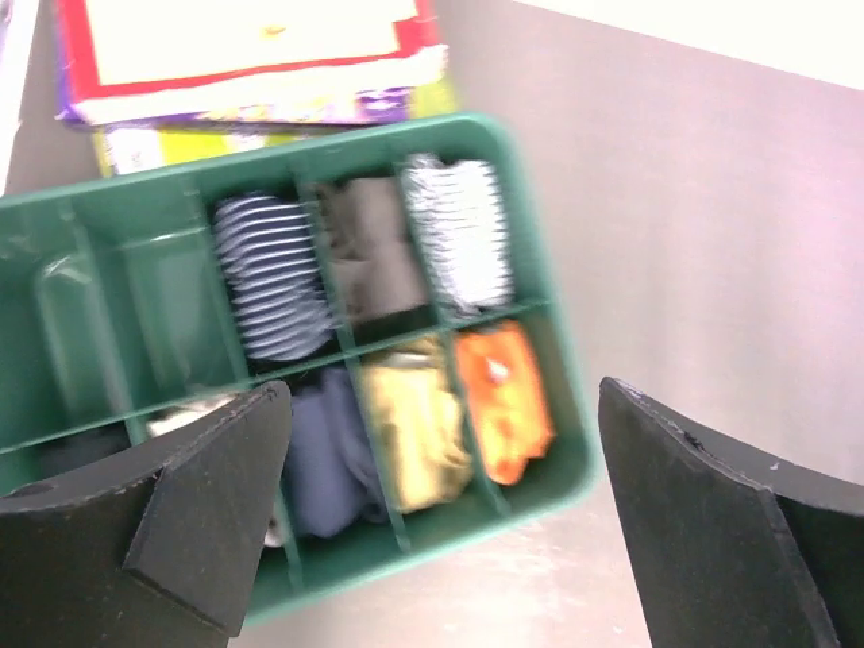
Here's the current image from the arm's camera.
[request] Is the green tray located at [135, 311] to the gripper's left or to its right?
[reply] Left
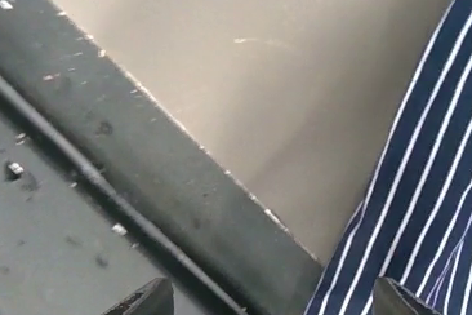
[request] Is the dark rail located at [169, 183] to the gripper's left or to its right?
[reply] Left
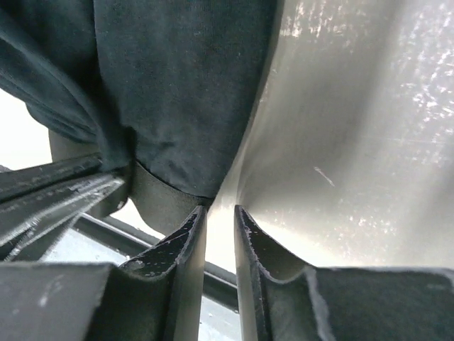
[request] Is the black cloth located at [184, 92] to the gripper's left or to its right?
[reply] Left
